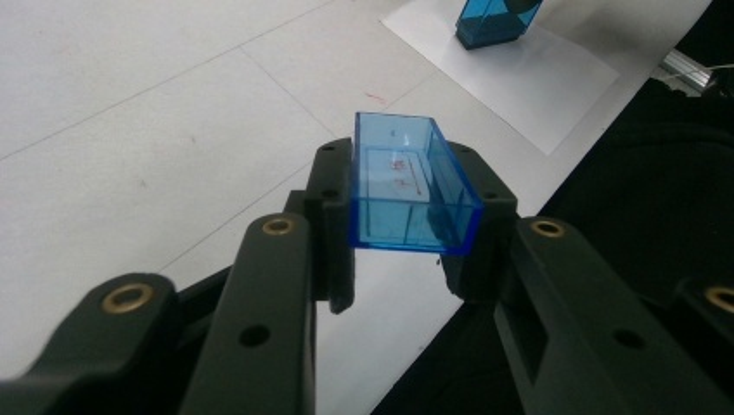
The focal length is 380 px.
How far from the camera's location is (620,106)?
0.273 m

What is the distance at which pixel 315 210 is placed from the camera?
88 millimetres

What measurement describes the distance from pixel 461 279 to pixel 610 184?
0.229 metres

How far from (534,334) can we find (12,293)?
19.5cm

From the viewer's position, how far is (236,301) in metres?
0.061

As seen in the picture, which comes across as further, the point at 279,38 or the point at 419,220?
the point at 279,38

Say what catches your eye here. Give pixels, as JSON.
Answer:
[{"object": "clear blue rectangular stamp cap", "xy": [407, 184]}]

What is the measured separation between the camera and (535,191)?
22.6 centimetres

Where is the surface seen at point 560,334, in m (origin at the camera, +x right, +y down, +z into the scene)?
(0.032, 0.021, 0.062)

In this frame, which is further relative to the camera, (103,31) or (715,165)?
(715,165)

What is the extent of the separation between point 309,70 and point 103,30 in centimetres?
12.2

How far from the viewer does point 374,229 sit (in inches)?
3.48

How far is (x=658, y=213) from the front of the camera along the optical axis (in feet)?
0.790

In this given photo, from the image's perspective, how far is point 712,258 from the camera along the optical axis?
21.7cm

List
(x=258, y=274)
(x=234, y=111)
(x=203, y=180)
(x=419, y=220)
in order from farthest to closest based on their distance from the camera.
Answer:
1. (x=234, y=111)
2. (x=203, y=180)
3. (x=419, y=220)
4. (x=258, y=274)

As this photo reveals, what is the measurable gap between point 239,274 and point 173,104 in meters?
0.176

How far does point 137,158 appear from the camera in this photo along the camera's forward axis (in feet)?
0.617

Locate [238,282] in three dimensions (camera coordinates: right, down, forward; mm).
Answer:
(-22, 13, 65)
